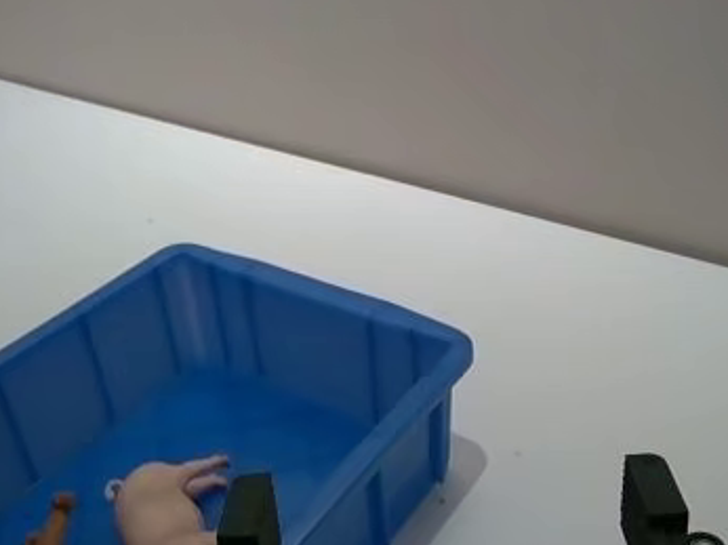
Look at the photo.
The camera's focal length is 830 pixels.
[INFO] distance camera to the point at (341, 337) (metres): 0.40
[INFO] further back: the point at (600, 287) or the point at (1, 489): point at (600, 287)
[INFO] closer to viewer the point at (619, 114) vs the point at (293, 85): point at (619, 114)
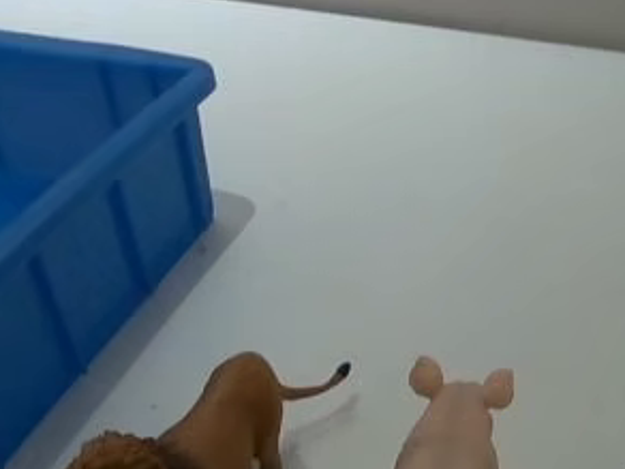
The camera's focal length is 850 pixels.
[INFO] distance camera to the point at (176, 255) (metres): 0.37
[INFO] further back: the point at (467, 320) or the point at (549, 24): point at (549, 24)
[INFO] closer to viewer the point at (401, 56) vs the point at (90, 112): point at (90, 112)
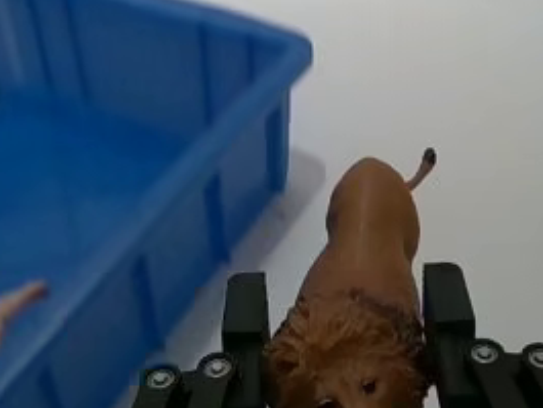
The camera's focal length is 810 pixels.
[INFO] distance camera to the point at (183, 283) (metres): 0.31
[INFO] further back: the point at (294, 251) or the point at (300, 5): point at (300, 5)
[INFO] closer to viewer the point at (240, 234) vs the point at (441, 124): point at (240, 234)
